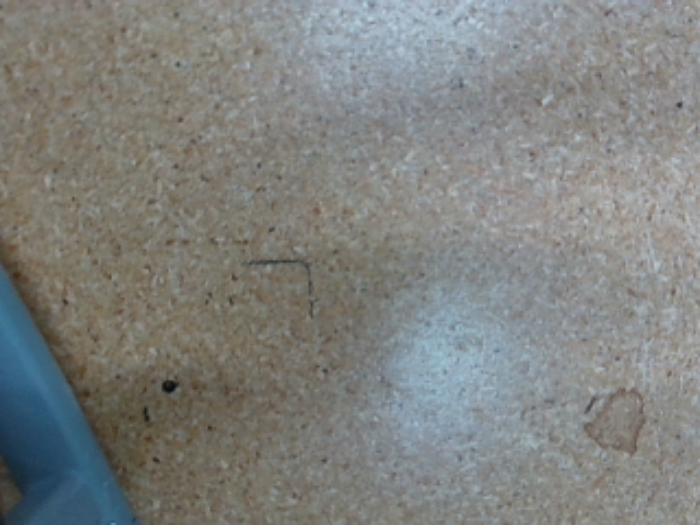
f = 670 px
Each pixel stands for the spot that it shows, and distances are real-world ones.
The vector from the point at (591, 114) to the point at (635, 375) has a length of 7 centimeters.
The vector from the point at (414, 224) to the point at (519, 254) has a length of 3 centimeters.
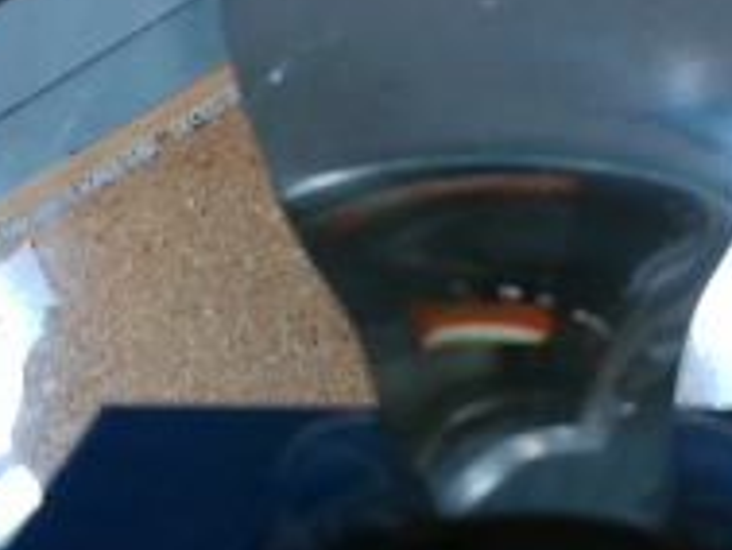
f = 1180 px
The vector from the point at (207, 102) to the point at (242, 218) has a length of 6 centimeters.
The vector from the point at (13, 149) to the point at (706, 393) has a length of 13 centimeters.
